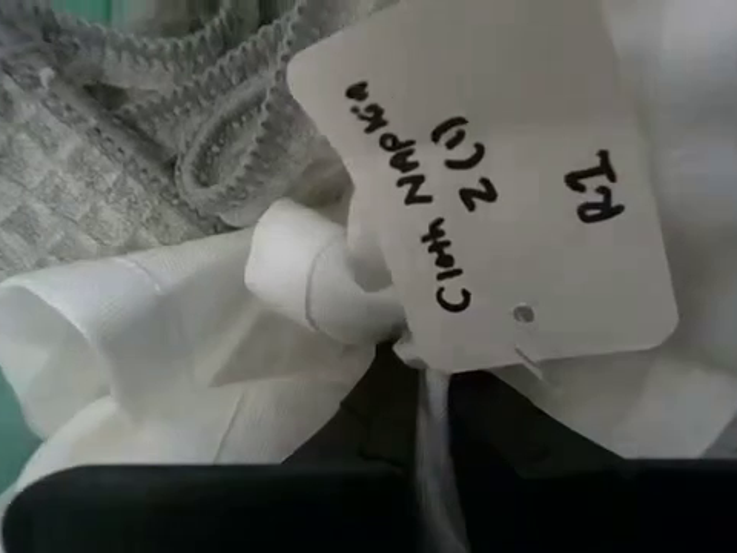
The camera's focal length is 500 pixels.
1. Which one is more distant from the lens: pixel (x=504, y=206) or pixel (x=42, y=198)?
Pixel (x=42, y=198)
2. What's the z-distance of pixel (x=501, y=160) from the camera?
About 7.9 centimeters
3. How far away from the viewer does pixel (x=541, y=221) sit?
About 8.0 centimeters
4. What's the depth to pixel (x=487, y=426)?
About 6.8 centimeters
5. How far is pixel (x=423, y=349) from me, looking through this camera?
About 9.0 centimeters
